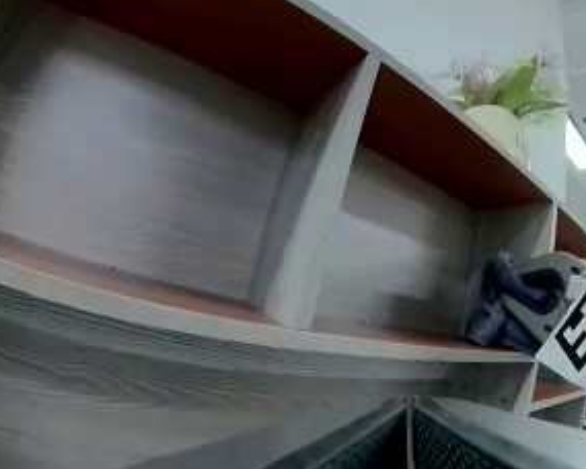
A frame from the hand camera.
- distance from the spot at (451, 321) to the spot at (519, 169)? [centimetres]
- That's roughly 24.2 centimetres.
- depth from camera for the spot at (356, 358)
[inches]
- The depth is 12.9 inches.
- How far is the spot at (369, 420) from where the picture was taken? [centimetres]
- I'd say 8.6 centimetres.
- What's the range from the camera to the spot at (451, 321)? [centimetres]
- Somewhere near 39.9 centimetres.
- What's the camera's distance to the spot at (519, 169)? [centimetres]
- It's 27.6 centimetres away.
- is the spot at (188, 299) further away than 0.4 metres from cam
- No.
